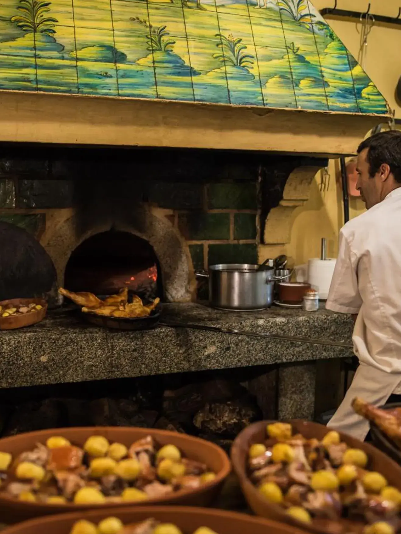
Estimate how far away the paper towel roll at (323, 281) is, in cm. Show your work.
Opposite edges: (321, 259), (321, 299)
True size ≈ 26.6 cm
Size in the image = 299 − 259 = 40 px
Focal length ≈ 550 px
Distance from the camera = focal length × true size ÷ size in the image = 550 × 26.6 ÷ 40 = 365.8 cm
